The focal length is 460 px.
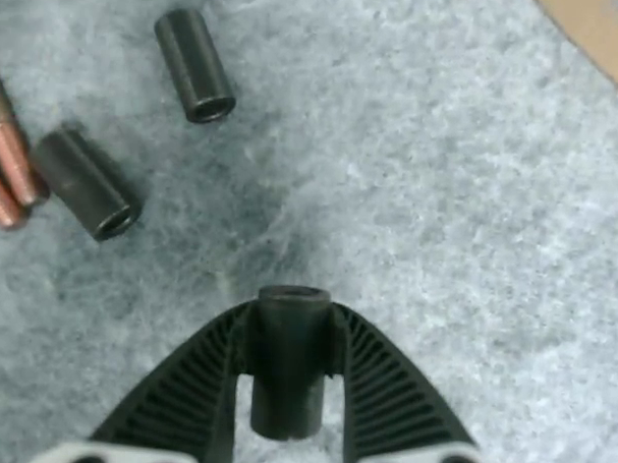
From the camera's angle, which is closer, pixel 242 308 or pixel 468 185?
pixel 242 308

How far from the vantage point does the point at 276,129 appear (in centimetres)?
16.4

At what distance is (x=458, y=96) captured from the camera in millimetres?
171

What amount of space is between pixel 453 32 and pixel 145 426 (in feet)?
0.549

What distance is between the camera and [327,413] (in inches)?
6.04

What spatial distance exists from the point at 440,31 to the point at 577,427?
15.2 centimetres

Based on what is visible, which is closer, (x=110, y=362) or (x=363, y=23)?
(x=110, y=362)

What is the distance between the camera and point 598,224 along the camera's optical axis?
0.169 meters

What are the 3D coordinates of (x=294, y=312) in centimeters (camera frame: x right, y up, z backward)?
(-0.3, -1.9, -10.7)

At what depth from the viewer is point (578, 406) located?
158 millimetres

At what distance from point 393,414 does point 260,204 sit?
92 mm

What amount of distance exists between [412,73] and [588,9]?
6.7 centimetres

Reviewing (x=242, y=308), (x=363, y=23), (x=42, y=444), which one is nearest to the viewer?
(x=242, y=308)

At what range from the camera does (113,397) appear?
149mm

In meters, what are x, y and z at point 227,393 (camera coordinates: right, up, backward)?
(-0.016, -0.033, -0.094)

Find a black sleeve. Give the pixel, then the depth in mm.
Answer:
(286, 378), 108 mm

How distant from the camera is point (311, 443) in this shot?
152 mm

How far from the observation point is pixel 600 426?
6.25 inches
